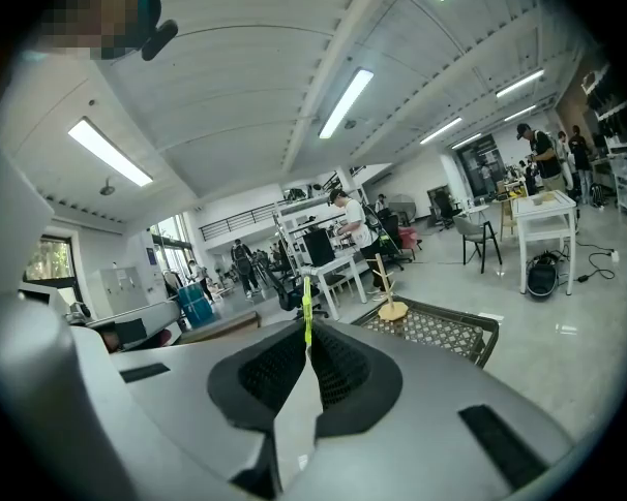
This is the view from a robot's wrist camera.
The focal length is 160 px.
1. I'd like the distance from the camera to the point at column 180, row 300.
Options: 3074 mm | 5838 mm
3074 mm
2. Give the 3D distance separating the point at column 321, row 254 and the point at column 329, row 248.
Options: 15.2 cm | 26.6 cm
15.2 cm
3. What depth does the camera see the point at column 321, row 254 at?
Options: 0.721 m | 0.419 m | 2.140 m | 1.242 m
2.140 m
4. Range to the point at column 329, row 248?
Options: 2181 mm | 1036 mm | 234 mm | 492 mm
2181 mm
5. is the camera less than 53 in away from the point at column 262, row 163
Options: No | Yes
No
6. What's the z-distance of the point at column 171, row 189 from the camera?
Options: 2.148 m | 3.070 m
2.148 m
